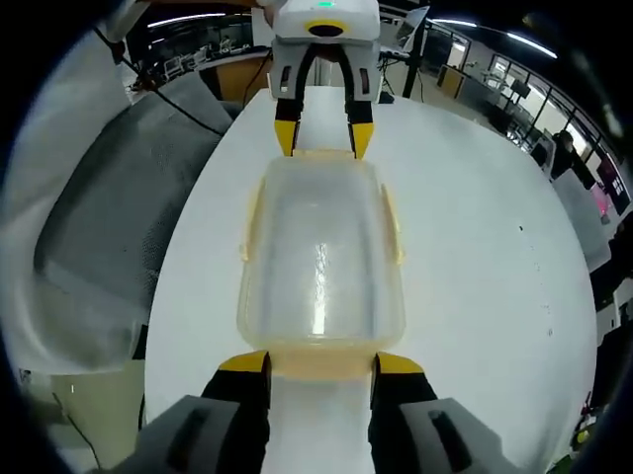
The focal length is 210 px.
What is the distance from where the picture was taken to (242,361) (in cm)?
8.8

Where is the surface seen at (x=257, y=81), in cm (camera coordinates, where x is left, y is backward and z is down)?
(54.3, -135.2, -154.7)

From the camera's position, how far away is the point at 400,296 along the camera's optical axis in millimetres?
202

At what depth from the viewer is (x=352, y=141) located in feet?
0.601

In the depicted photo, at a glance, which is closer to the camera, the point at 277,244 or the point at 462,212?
the point at 277,244

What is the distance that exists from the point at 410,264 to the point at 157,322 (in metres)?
0.302

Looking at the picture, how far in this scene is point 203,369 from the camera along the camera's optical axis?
0.529 ft

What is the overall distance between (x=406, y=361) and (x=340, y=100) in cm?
56.6

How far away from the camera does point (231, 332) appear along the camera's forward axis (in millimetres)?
182

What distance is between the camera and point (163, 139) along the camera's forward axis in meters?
0.246

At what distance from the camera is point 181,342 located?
0.563 ft

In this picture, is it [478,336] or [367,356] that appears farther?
[478,336]

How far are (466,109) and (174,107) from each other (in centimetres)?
486.7

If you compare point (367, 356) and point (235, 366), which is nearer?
point (235, 366)

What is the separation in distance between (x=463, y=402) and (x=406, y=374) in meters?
0.181

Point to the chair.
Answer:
[109, 217]

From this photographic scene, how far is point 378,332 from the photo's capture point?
18.5 centimetres

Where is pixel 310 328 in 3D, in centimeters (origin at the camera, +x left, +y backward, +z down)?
(0.7, -17.6, 6.7)
